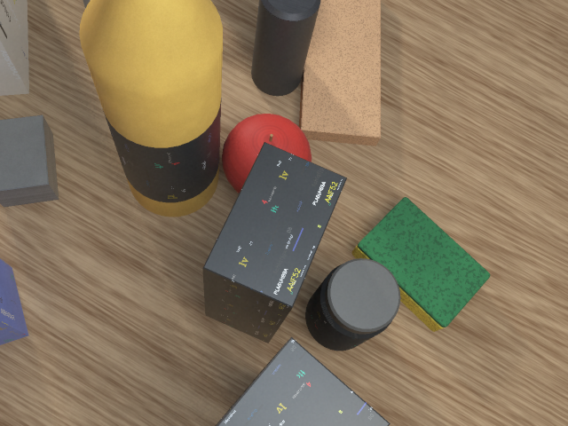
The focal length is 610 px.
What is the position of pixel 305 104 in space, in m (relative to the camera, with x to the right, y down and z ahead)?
(0.022, -0.110, 0.619)

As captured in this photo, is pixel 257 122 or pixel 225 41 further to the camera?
pixel 225 41

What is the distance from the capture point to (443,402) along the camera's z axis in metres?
0.56

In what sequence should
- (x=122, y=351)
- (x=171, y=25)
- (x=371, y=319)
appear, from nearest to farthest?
(x=171, y=25)
(x=371, y=319)
(x=122, y=351)

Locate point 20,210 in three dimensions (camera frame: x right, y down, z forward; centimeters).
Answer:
(-24.6, -0.2, 57.2)

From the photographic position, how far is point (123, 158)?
492 mm

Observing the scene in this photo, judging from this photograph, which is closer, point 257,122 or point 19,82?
point 257,122

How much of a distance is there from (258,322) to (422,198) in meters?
0.24

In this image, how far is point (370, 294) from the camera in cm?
47.1

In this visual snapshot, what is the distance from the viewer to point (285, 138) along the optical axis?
0.54 meters

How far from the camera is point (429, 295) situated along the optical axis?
0.56m

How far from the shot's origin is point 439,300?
1.822ft

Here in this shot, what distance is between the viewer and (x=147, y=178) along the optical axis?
1.646 feet

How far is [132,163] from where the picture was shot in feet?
1.59

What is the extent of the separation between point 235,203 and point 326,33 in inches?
12.34

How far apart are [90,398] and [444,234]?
0.35 meters

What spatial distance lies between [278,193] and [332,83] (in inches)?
9.95
